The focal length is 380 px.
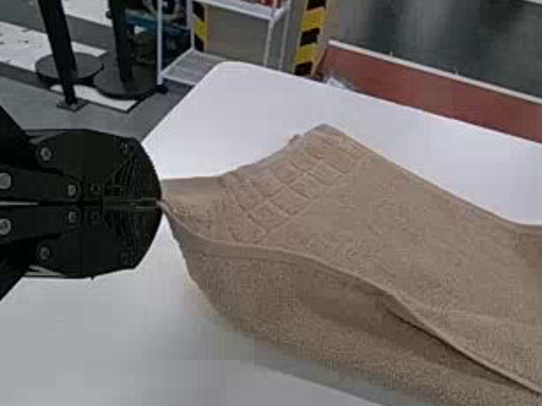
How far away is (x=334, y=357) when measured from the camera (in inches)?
9.97

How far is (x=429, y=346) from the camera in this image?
249mm

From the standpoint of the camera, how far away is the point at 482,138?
50.4 centimetres

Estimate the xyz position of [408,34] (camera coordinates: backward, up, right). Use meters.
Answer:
(-3.454, 1.558, 1.273)

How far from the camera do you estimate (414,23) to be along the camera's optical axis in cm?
371.2

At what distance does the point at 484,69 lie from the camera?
3.101 meters

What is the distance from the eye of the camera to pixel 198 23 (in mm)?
2177

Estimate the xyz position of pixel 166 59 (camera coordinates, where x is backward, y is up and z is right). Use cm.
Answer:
(-228.2, 85.0, -61.2)

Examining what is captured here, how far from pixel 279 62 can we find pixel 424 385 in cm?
213.3

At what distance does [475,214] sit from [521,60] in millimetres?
3911

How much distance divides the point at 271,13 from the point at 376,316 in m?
1.688

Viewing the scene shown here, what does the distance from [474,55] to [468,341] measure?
375.2 cm

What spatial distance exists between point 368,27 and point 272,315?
12.123 ft

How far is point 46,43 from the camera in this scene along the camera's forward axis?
89.36 inches

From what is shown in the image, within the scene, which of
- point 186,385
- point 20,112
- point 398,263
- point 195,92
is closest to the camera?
point 186,385

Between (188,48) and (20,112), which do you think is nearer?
(20,112)

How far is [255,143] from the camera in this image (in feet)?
1.403

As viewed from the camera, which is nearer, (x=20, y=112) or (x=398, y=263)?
(x=398, y=263)

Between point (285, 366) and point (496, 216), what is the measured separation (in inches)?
10.36

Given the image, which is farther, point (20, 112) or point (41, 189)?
point (20, 112)

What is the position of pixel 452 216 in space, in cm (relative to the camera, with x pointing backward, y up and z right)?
(-35.7, -1.3, 17.4)

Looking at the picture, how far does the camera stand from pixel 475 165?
0.456 m

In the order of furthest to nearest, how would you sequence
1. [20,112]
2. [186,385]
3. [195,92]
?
[20,112] → [195,92] → [186,385]
